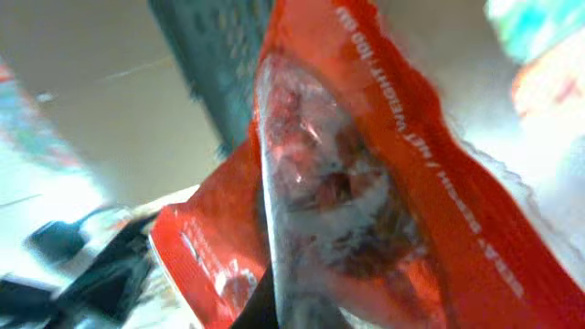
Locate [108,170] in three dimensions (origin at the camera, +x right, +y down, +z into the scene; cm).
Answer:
(-56.4, 2.2, 91.5)

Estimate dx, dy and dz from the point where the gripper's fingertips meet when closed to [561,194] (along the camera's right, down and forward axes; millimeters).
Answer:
(208, -11, 130)

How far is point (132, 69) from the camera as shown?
2.443 ft

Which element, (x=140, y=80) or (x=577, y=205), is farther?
(x=140, y=80)

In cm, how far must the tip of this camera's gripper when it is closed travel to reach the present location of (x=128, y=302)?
29.4

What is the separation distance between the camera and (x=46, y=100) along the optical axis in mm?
773

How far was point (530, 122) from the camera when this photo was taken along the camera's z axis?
22.9 centimetres

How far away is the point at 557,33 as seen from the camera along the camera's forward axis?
0.189 m

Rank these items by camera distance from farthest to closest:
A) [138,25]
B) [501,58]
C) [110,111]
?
[110,111], [138,25], [501,58]

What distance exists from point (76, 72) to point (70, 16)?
0.132 meters

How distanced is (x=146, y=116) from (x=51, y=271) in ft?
1.895

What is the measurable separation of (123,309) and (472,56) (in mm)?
419

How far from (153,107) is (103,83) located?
12.9 centimetres

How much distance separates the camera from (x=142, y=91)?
78.1cm

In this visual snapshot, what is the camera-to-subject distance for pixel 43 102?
0.778 meters

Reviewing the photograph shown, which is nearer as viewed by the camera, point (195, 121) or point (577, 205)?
point (577, 205)

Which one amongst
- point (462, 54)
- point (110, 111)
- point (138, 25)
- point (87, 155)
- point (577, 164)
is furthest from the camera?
point (87, 155)

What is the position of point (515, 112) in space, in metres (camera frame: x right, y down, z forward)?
(0.184, -0.041, 0.239)

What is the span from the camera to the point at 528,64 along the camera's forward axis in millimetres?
214

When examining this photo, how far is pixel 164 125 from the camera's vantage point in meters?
0.847

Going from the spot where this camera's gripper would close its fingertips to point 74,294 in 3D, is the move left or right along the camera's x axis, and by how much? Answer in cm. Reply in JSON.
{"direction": "left", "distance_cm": 21.5}

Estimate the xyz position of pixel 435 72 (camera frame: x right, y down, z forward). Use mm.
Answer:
(159, -99, 321)

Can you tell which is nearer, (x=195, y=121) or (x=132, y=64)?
(x=132, y=64)

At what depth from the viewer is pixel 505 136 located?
25.8 centimetres

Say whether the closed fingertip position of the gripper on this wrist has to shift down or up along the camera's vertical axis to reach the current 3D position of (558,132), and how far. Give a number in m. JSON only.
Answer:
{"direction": "up", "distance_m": 0.057}

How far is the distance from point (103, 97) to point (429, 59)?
2.610 feet

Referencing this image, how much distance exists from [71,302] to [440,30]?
453mm
